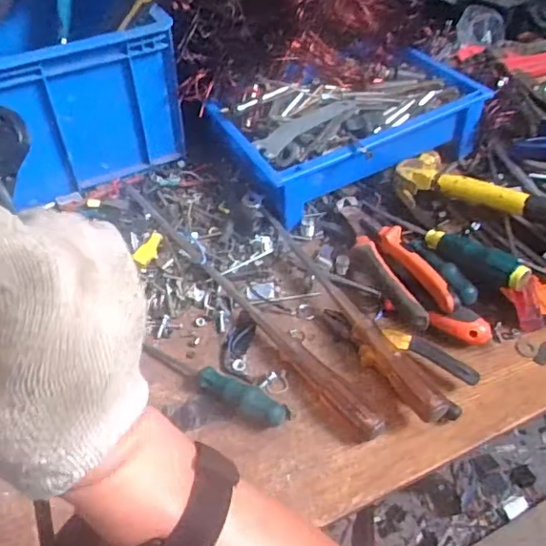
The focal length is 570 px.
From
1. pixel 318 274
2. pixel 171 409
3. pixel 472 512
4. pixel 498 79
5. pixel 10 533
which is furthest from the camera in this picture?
pixel 472 512

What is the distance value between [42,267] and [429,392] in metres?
0.35

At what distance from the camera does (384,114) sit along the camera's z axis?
693mm

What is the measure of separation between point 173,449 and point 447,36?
0.81 m

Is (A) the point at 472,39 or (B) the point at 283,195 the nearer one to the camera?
(B) the point at 283,195

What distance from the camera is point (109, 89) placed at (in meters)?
0.64

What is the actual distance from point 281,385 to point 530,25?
0.80 m

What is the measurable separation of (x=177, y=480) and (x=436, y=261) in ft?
1.27

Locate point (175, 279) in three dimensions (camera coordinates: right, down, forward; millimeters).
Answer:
(-104, 7, 612)

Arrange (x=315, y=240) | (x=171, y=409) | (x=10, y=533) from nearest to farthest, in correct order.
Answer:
(x=10, y=533), (x=171, y=409), (x=315, y=240)

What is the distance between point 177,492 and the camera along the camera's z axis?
0.900 ft

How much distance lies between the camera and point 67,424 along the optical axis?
0.23m

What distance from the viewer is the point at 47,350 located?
0.686 ft

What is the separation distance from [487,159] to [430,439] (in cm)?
38.0

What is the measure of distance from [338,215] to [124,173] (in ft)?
0.89

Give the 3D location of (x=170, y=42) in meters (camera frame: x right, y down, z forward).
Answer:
(-0.112, -0.252, 0.627)

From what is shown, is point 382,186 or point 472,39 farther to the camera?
point 472,39

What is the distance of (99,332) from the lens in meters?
0.23

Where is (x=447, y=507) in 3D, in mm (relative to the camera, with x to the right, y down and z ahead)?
(368, 494, 1212)

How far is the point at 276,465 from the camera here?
1.572 feet

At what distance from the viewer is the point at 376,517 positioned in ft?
3.90

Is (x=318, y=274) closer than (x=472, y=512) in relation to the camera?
Yes

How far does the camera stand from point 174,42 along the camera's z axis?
2.094 feet
